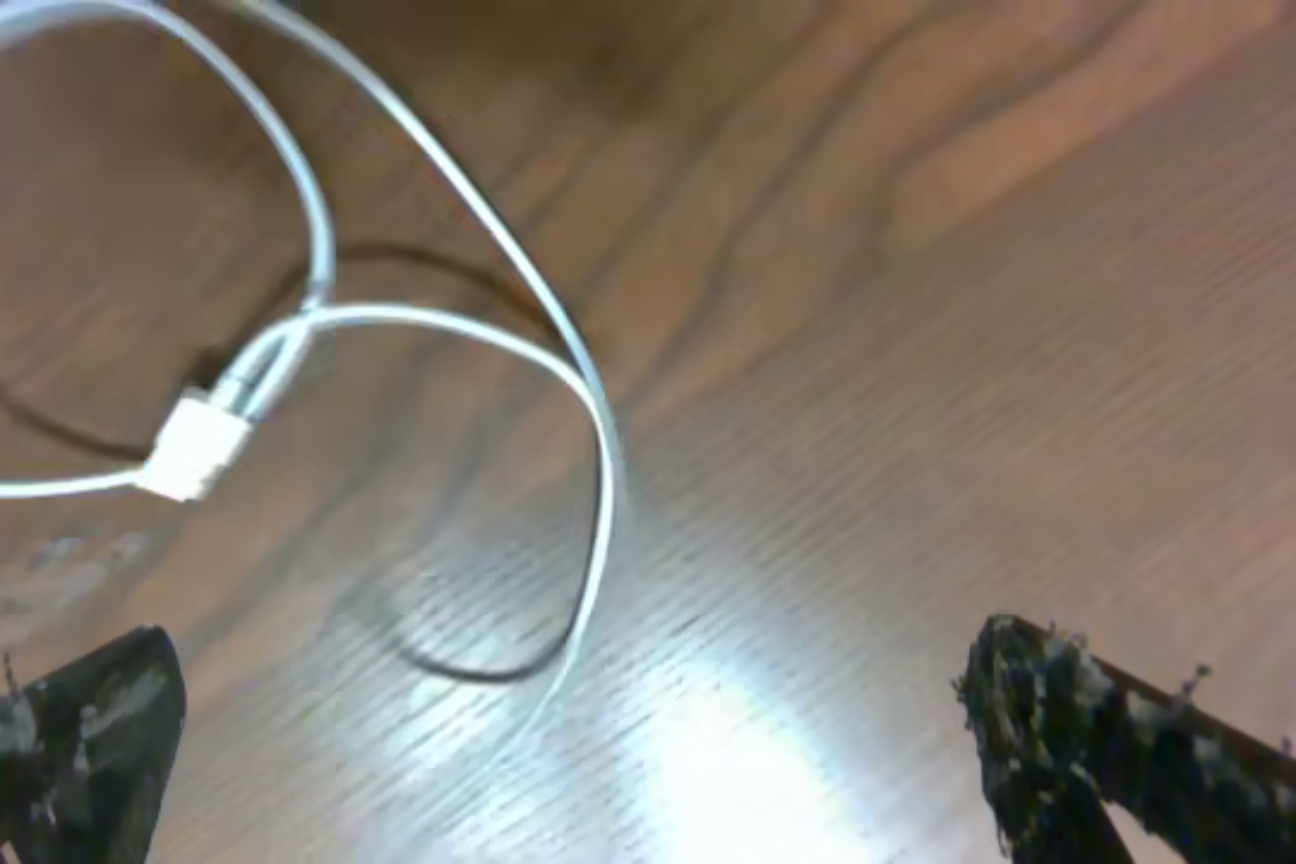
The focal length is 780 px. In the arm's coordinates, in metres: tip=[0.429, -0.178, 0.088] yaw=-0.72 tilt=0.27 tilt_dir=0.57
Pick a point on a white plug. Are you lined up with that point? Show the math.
White plug: at (200, 440)
Spot straight below the gripper: (529, 504)
Error right in the image ~ -0.075 m
Error up in the image ~ 0.017 m
Image right, in the arm's axes = (cos(yaw), sin(yaw)) = (cos(-0.72), sin(-0.72)) = (0.752, -0.659)
Image up, in the arm's axes = (-sin(yaw), cos(yaw)) = (0.659, 0.752)
Move = error right * image right + error up * image up = -0.075 * (0.752, -0.659) + 0.017 * (0.659, 0.752) = (-0.045, 0.062) m
Goal = tip + move = (0.429, -0.178) + (-0.045, 0.062) = (0.384, -0.116) m
Length of the move = sqrt((-0.045)**2 + 0.062**2) = 0.077 m
Lined up (within 0.02 m)? 0.077 >= 0.02, so no
